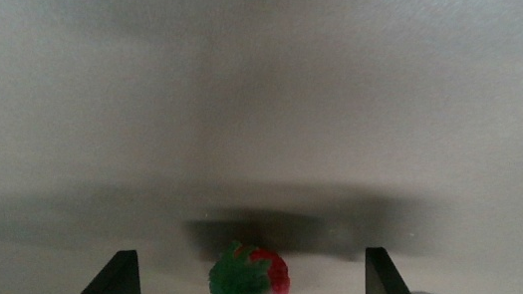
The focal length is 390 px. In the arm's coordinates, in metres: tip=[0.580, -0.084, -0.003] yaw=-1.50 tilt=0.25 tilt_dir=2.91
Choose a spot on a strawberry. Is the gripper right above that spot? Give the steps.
Strawberry: at (248, 278)
Spot straight below the gripper: (253, 256)
Error right in the picture: about 0.001 m
Error up in the picture: about 0.005 m, after correcting for the viewing angle (in raw pixels, the point is below the landing spot)
Picture right, in the arm's axes = (cos(yaw), sin(yaw)) = (cos(-1.50), sin(-1.50)) = (0.071, -0.997)
Picture up, in the arm's axes = (-sin(yaw), cos(yaw)) = (0.997, 0.071)
Move = error right * picture right + error up * picture up = 0.001 * (0.071, -0.997) + 0.005 * (0.997, 0.071) = (0.005, -0.001) m
Goal = tip + move = (0.580, -0.084) + (0.005, -0.001) = (0.585, -0.085) m
Distance to move = sqrt(0.005^2 + (-0.001)^2) = 0.005 m
Lined up (within 0.02 m)? 0.005 < 0.02, so yes
